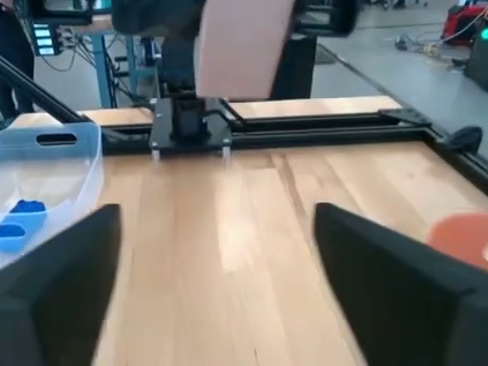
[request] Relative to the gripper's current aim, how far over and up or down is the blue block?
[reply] Left: 6.7 in / down: 5.0 in.
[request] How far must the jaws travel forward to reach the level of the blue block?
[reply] 8.2 in.
